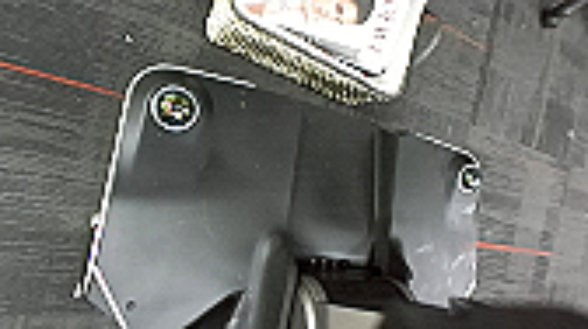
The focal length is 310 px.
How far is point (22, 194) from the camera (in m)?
0.543
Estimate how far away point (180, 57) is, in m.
0.630
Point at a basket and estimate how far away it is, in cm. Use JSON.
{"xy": [313, 50], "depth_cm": 56.1}
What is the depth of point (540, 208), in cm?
120.9
